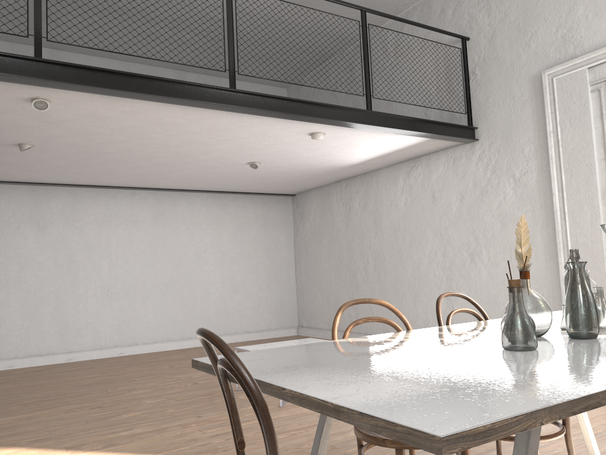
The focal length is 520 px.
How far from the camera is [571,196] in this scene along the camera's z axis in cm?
499

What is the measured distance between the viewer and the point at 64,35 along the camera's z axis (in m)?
7.15

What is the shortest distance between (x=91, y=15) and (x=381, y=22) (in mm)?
3804

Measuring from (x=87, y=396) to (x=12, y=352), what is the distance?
2651 millimetres

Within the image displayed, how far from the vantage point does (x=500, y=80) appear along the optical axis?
5.66 m

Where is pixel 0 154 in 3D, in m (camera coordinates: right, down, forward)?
(-3.21, -0.82, 5.56)

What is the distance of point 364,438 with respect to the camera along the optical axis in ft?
6.26

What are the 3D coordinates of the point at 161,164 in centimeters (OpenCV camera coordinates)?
(-173, -82, 642)

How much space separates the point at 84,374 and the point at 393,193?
450 cm

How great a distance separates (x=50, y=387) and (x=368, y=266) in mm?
4301

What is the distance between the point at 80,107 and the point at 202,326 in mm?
4801

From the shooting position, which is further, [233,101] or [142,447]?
[233,101]

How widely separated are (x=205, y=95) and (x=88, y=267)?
4.30 meters

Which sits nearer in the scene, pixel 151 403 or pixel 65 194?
pixel 151 403

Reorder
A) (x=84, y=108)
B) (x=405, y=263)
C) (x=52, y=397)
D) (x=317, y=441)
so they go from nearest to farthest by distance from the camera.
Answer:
(x=317, y=441) → (x=84, y=108) → (x=52, y=397) → (x=405, y=263)

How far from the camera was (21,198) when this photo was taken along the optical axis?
7149mm

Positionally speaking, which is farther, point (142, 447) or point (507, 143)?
point (507, 143)

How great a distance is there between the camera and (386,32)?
23.8 ft

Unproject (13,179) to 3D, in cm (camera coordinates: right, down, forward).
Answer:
(-376, -69, 682)

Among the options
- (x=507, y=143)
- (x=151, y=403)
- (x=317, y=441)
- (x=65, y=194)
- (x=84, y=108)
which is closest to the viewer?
(x=317, y=441)

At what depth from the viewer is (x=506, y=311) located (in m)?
1.87

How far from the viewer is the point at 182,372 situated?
5.96 metres

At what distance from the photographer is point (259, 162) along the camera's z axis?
21.4ft
